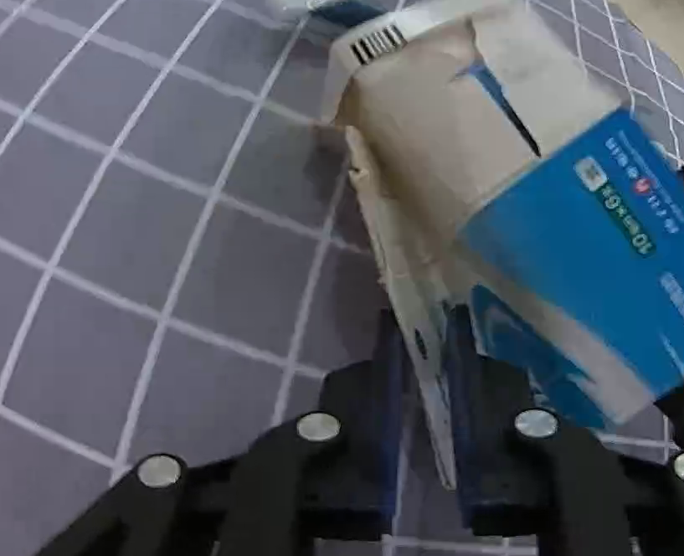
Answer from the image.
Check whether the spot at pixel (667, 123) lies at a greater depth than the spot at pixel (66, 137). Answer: yep
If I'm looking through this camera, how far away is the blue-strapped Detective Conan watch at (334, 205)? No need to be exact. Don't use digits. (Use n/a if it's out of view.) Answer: n/a
